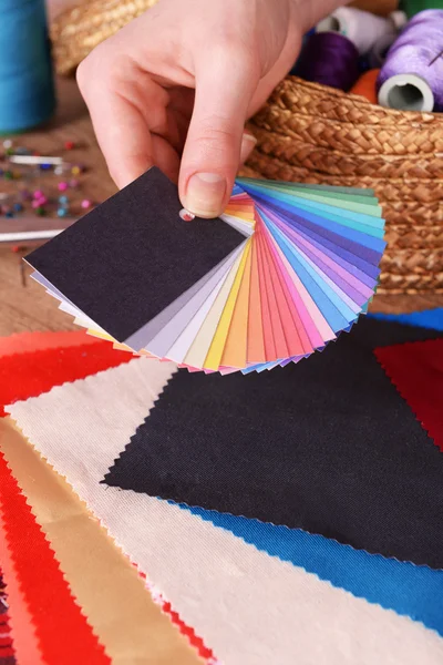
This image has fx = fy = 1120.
A grasp on the purple thread spool at (329, 61) requires a jaw opening of about 1.2 inches.
In this photo, of the color swatch fan at (219, 270) and the purple thread spool at (329, 61), the more distant one is the purple thread spool.
The true length of the color swatch fan at (219, 270), not its pixel size, is 4.8 inches.
From the lens, the white thread spool at (359, 27) is about 22.8 inches away.
